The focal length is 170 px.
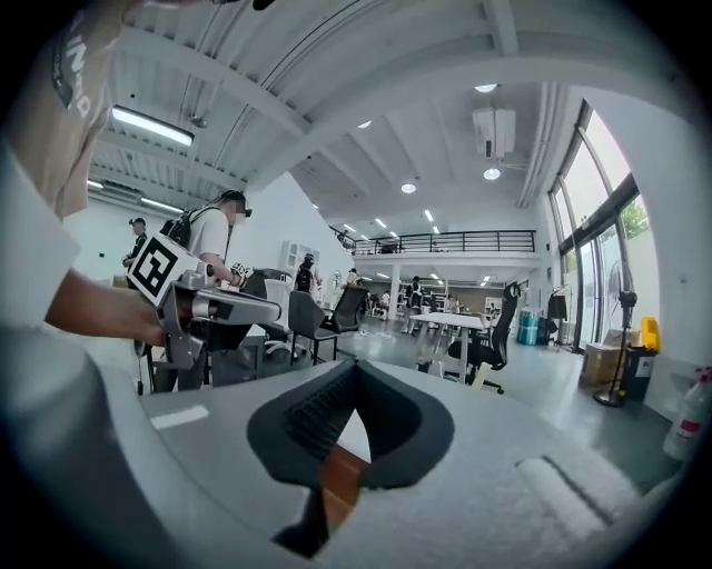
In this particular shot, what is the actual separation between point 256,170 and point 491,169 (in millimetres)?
5802

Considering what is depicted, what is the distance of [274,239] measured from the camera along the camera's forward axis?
3252mm

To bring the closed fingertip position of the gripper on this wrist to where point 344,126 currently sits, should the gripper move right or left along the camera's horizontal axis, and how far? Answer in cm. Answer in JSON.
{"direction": "left", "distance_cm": 8.8}

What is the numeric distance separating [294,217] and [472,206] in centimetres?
621.0

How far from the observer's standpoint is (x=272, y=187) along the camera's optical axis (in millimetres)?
3014

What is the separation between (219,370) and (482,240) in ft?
23.00

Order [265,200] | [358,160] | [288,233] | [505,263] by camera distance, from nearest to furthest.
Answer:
[265,200]
[288,233]
[505,263]
[358,160]

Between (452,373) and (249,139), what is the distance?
3.66 meters

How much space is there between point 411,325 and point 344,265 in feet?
9.06

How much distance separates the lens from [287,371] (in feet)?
4.83

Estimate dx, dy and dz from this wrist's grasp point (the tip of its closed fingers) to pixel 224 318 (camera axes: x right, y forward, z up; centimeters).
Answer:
(-15.3, 6.5, 0.6)

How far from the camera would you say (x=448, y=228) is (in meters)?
5.97

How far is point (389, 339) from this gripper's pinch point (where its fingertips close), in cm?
354.9

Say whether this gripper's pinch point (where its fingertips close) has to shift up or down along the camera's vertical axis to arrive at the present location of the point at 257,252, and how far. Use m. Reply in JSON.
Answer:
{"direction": "up", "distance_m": 0.559}

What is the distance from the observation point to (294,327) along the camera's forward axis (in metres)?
1.52

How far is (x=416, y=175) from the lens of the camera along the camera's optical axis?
18.361ft

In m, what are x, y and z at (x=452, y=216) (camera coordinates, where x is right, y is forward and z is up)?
(3.795, 5.821, 2.489)

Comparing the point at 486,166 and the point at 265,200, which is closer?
the point at 265,200

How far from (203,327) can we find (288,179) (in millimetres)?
4276

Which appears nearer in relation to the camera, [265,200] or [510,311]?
[510,311]

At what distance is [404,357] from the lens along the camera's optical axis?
92.86 inches

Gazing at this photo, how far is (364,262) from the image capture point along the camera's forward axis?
7.24 metres

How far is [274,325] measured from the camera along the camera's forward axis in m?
1.67

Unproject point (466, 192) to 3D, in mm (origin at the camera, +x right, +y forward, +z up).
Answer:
(4151, 5182, 3241)

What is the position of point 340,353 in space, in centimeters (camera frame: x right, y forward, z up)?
(-19.6, 219.6, -102.6)

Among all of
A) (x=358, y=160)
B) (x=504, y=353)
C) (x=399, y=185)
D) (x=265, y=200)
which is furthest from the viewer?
(x=399, y=185)

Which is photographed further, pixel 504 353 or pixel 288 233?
pixel 288 233
